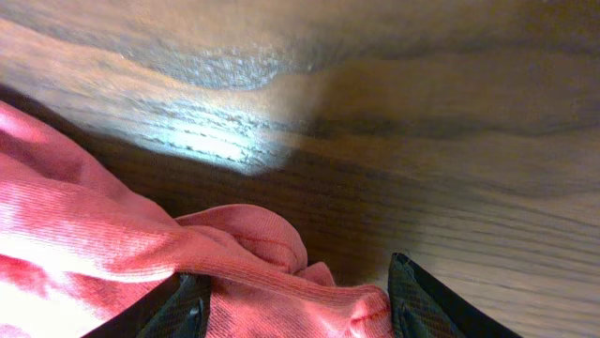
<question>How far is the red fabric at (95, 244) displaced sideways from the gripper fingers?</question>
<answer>5.7 centimetres left to line up with the red fabric at (95, 244).</answer>
